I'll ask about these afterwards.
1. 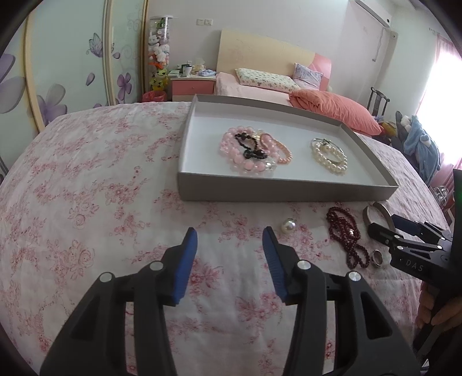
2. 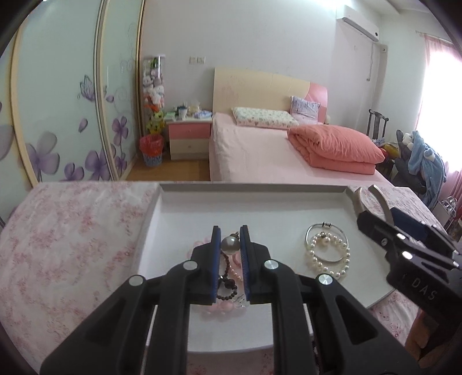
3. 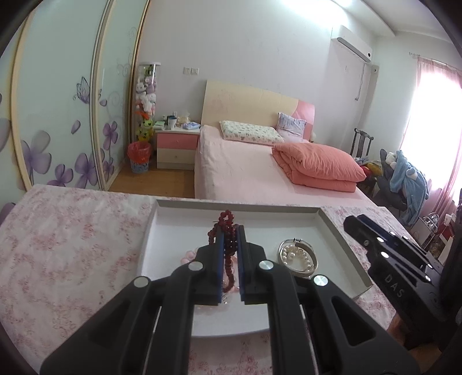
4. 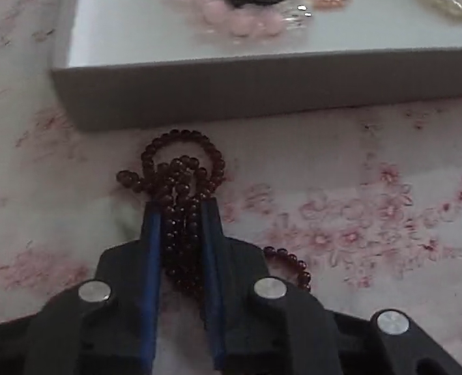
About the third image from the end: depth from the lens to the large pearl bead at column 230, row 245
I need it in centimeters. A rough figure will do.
12

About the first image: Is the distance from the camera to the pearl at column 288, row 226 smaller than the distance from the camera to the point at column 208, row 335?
No

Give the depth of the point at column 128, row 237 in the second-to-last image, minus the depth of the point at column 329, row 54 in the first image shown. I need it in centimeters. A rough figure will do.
-137

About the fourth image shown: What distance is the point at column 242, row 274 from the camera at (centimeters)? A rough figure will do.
9

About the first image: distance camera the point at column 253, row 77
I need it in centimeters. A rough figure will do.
148

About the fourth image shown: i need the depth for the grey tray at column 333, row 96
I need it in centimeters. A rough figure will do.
15

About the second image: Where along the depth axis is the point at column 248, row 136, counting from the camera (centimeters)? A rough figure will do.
141

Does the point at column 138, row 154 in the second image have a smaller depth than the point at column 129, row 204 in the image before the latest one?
No

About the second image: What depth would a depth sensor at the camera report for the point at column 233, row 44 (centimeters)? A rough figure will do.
152

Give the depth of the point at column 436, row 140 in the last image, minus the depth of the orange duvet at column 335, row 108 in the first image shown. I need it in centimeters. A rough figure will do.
-83

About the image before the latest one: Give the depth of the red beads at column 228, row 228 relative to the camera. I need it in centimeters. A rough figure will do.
12

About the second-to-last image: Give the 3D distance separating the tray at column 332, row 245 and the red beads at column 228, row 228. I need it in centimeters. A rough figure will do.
28

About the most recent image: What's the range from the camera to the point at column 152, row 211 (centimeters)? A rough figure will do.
11

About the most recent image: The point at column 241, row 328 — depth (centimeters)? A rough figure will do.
7

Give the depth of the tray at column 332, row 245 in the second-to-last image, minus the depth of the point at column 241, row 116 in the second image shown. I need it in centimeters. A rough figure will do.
-132

